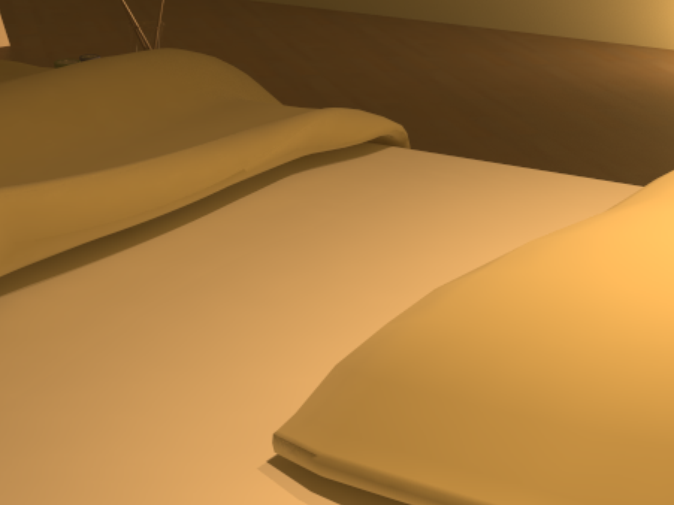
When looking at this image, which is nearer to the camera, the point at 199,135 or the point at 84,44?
the point at 199,135

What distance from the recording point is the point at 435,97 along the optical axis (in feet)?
12.4

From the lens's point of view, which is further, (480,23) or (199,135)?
(480,23)

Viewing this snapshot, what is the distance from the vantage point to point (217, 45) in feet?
14.6

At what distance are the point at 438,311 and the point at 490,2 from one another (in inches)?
154

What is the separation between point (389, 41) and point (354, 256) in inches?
125

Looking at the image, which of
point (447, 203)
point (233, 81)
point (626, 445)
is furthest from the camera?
point (233, 81)

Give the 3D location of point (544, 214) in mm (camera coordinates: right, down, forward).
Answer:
(255, -46, 1613)

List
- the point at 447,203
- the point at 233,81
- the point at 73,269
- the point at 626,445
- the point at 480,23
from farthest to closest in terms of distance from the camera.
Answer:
the point at 480,23
the point at 233,81
the point at 447,203
the point at 73,269
the point at 626,445

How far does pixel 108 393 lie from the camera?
1164 mm

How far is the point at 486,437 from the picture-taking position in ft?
3.07

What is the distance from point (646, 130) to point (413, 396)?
2.63 m

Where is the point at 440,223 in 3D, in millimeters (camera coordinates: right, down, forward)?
(123, -35, 1581)

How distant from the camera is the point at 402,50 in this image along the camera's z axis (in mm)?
4420

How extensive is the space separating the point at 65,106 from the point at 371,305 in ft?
2.06

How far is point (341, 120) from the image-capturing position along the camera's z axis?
1792 millimetres

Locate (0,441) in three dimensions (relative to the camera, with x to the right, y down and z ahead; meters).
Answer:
(-0.26, 0.15, 1.09)

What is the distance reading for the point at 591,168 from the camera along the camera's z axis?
3138mm

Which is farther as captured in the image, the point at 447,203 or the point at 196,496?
the point at 447,203

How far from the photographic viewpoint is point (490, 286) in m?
1.04

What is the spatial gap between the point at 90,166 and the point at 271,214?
238mm

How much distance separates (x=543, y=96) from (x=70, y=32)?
5.72 feet

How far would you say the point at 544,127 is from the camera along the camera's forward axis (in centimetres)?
349
